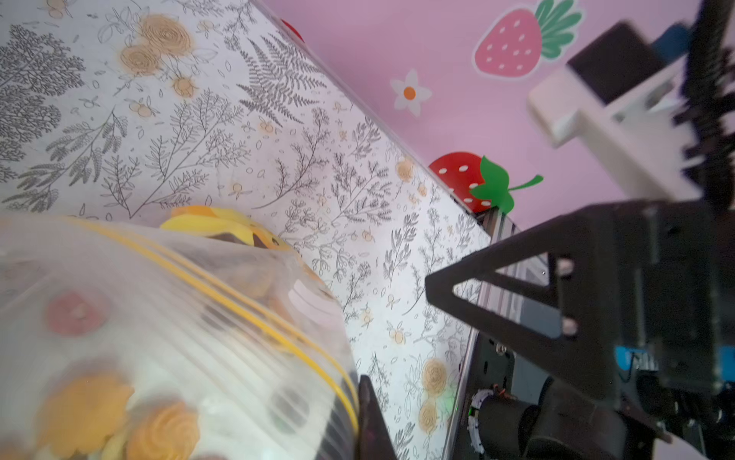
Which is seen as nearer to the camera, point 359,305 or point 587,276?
point 587,276

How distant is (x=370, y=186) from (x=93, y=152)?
258mm

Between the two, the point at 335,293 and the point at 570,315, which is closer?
the point at 570,315

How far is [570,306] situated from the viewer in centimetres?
9.8

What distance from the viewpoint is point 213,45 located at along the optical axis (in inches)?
10.90

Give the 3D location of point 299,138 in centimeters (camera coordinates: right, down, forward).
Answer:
(-6.9, -10.9, 29.8)

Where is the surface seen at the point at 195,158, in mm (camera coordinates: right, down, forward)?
(-151, -69, 238)

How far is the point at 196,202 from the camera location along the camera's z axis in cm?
22.9

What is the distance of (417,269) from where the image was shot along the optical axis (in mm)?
331

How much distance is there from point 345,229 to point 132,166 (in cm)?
19.8

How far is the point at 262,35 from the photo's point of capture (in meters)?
0.31

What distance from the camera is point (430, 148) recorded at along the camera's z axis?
0.43 meters

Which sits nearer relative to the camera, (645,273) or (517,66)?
(645,273)

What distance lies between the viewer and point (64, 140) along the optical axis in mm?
197

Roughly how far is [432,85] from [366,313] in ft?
0.98

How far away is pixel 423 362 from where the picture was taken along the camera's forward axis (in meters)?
0.30
